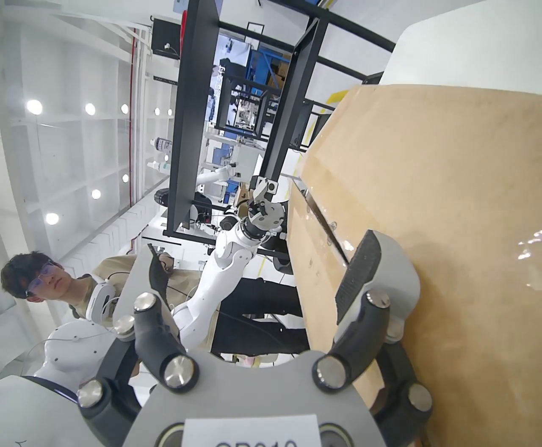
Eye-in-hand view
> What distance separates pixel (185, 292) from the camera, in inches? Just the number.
30.9
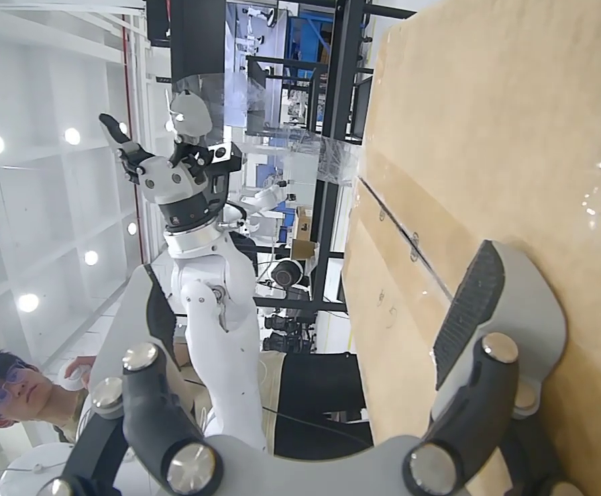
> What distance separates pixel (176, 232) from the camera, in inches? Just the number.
16.3
